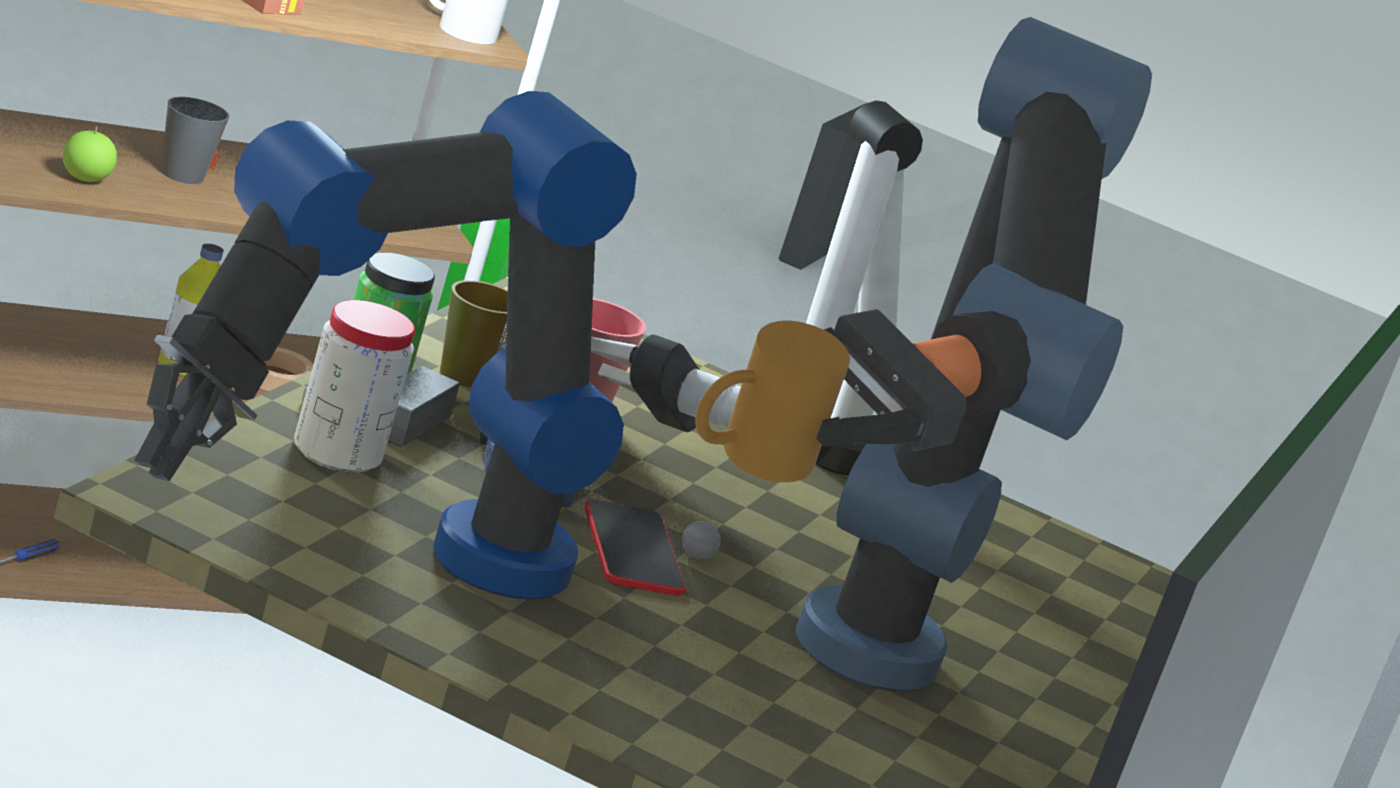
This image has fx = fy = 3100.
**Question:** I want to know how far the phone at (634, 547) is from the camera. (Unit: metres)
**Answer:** 2.87 m

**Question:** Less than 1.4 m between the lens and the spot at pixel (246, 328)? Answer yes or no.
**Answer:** no

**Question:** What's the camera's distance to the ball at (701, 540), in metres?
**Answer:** 2.88 m

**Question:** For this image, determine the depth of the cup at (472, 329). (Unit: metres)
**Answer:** 3.08 m

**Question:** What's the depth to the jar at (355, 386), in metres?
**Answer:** 2.81 m

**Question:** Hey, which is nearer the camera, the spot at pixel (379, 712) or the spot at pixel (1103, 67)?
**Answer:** the spot at pixel (1103, 67)

